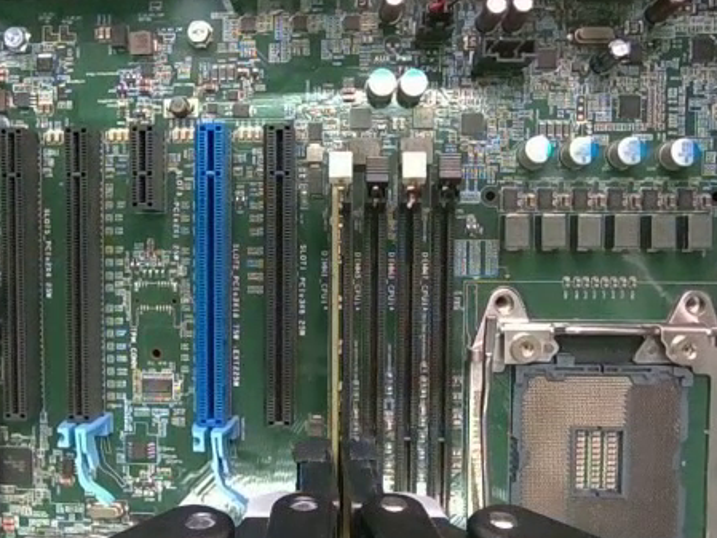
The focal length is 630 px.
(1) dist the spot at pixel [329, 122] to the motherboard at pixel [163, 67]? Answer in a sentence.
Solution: The distance is about 2.1 inches.
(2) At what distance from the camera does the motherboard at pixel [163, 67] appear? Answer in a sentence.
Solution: I'd say 7.5 inches.
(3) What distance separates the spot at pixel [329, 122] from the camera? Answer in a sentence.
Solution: It's about 7.6 inches away.
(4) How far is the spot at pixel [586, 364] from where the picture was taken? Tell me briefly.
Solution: Around 7.6 inches.
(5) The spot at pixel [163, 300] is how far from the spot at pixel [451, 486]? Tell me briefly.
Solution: Around 4.1 inches, point to point.
